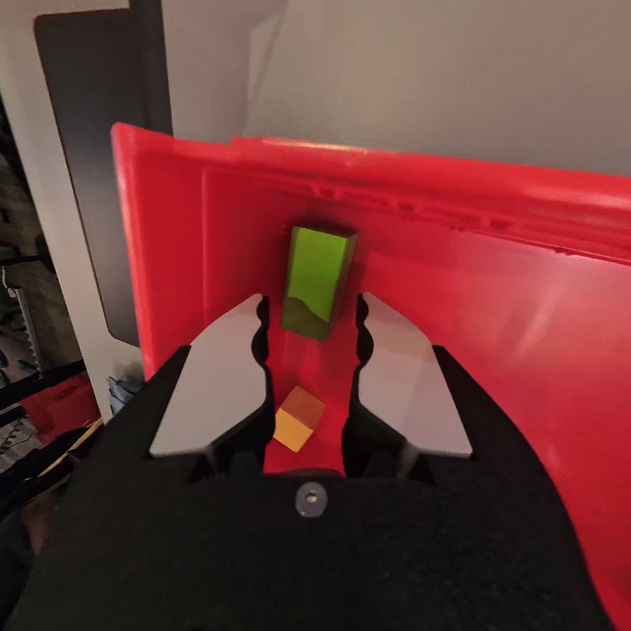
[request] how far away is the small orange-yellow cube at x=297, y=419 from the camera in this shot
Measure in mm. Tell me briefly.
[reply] About 187 millimetres from the camera.
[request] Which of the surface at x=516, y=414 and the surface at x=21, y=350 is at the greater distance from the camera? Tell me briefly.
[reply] Probably the surface at x=21, y=350.
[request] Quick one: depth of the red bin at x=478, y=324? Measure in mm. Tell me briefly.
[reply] The camera is 148 millimetres from the red bin at x=478, y=324.
